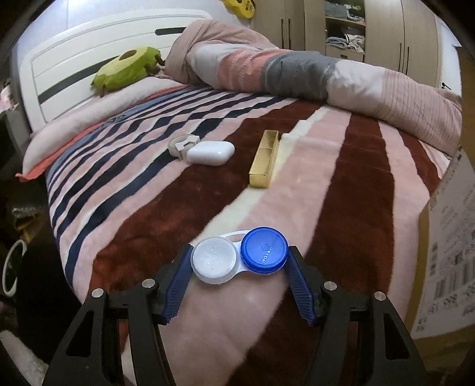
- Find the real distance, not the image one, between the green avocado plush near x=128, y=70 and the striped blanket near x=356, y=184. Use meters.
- 0.819 meters
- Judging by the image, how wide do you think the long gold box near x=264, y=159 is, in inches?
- 0.9 inches
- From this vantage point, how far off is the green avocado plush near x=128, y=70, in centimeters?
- 48.5 centimeters
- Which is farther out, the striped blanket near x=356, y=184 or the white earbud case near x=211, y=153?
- the white earbud case
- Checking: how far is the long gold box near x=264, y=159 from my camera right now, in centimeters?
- 18.5 centimeters
